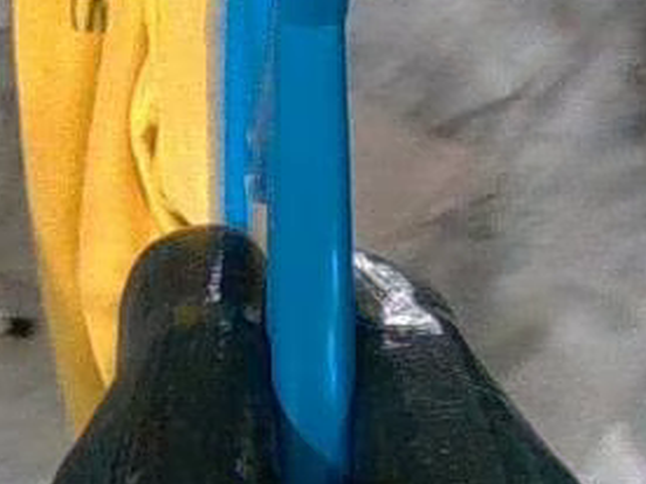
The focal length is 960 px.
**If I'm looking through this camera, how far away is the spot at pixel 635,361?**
About 1.042 m

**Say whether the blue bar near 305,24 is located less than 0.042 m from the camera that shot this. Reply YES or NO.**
NO

